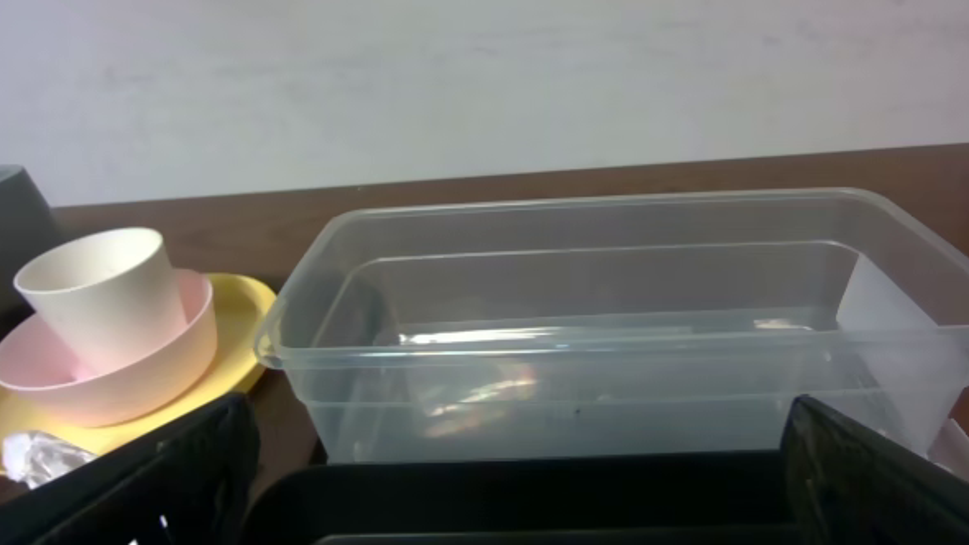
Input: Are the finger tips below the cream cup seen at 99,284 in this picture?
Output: yes
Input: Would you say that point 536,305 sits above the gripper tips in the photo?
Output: yes
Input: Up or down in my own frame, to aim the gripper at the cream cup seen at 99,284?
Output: down
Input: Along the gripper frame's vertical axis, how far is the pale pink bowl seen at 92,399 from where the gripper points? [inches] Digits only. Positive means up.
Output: -5.0
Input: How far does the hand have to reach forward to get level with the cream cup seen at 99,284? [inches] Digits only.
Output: 7.1
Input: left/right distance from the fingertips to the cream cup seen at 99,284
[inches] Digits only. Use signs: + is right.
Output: -9.0
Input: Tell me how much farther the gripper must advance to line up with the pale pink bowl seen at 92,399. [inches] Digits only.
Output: 6.2
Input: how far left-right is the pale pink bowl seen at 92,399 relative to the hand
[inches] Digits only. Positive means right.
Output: -9.2
